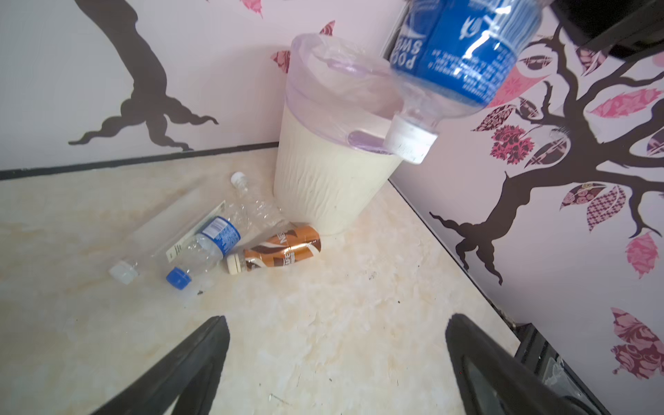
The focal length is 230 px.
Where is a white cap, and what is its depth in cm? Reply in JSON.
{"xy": [409, 140], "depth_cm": 15.0}
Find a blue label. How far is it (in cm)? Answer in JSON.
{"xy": [220, 231], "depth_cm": 38.9}
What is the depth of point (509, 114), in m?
0.530
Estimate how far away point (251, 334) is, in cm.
36.3
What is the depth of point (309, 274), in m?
0.459
